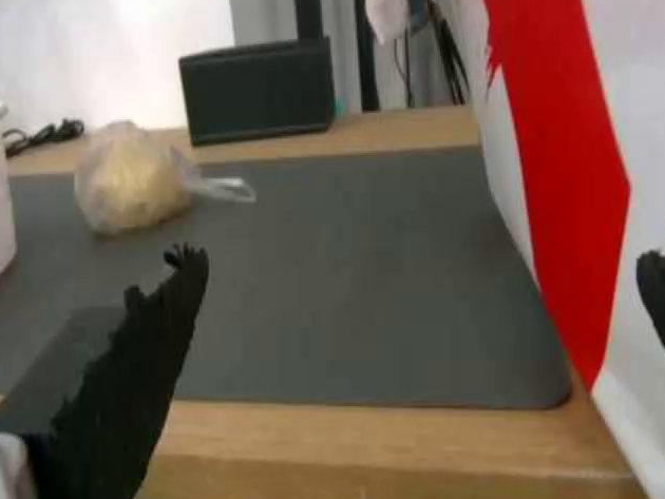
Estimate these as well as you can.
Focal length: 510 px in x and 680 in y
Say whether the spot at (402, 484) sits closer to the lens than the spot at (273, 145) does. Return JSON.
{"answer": true}
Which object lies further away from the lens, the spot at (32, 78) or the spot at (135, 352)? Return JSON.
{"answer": "spot at (32, 78)"}
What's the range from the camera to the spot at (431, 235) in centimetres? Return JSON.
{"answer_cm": 36.7}
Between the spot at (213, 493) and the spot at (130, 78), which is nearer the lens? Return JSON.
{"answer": "spot at (213, 493)"}
